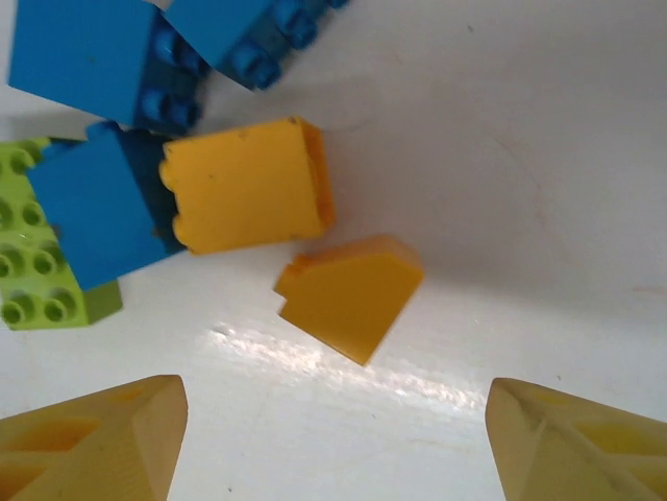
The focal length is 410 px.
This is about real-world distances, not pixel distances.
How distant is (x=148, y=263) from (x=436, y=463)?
0.123 m

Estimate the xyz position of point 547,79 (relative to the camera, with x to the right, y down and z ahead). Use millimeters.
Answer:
(65, -51, 122)

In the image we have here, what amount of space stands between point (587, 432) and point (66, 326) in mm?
150

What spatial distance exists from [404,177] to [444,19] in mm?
49

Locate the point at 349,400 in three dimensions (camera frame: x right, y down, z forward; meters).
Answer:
(0.007, 0.055, 0.150)

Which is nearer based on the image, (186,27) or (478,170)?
(186,27)

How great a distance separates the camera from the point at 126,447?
0.070 metres

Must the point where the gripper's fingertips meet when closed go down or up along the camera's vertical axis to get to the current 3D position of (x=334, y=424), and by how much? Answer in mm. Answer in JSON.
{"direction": "down", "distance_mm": 31}

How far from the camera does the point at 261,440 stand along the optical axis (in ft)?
0.520

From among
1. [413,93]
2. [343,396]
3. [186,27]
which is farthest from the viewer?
[343,396]

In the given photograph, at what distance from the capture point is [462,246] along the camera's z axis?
135mm

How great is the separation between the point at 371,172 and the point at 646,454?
0.320 feet

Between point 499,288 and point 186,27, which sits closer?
point 186,27

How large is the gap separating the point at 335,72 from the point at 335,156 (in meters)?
0.026

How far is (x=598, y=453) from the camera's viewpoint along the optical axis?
0.203 ft

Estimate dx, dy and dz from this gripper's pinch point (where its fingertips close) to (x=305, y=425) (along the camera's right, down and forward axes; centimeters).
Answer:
(-1.1, 3.2, 6.1)

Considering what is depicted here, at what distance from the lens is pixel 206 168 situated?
0.357 feet

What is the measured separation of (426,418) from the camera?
0.147 meters

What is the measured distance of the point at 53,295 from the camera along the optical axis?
0.441 ft

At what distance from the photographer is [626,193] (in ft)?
0.410

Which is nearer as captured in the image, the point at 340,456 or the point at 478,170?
the point at 478,170

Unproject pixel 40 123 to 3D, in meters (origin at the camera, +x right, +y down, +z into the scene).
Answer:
(-0.105, -0.046, 0.147)

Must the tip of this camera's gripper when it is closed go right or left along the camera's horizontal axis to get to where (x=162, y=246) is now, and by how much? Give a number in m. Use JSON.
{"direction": "left", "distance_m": 0.049}

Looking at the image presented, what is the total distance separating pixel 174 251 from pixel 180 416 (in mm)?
47

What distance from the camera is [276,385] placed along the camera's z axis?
0.502ft

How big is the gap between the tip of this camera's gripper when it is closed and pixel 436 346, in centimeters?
5.9

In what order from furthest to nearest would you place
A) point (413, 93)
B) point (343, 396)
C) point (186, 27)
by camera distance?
point (343, 396)
point (413, 93)
point (186, 27)
